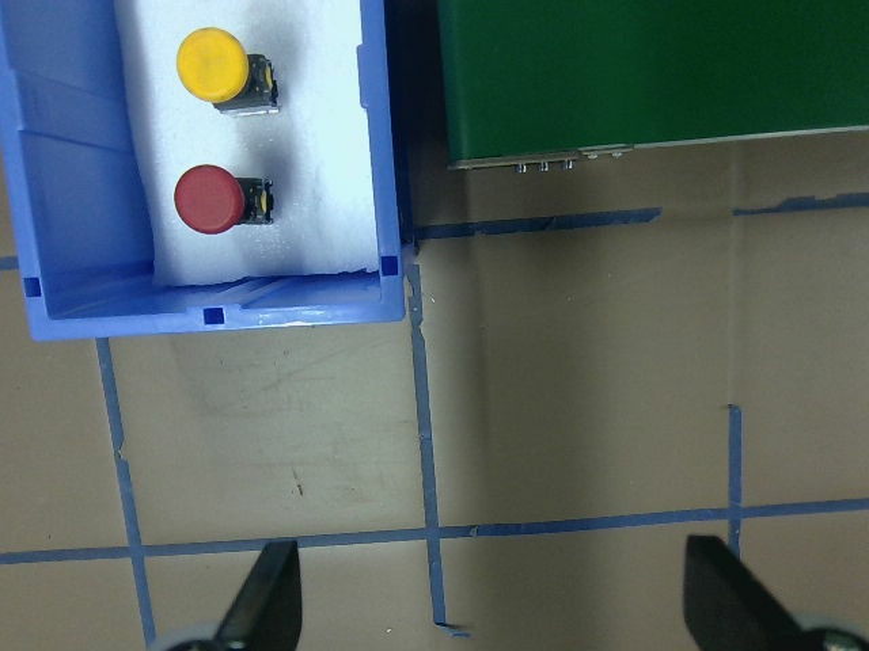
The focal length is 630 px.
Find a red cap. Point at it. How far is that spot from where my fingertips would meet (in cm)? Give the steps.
Where the fingertips would meet: at (487, 553), depth ≈ 16.0 cm
Red cap: at (209, 197), depth ≈ 35.1 cm
Forward = object depth − fingertip depth = 35.1 − 16.0 = 19.1 cm
Right of the fingertips ≈ -14.0 cm
Down from the fingertips ≈ -13.0 cm
Straight-line distance = √(forward² + right² + down²) = √(19.1² + (-14.0)² + (-13.0)²) = 27.0 cm
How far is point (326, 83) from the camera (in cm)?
41.4
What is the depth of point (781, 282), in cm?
46.9
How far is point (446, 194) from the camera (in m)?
0.459
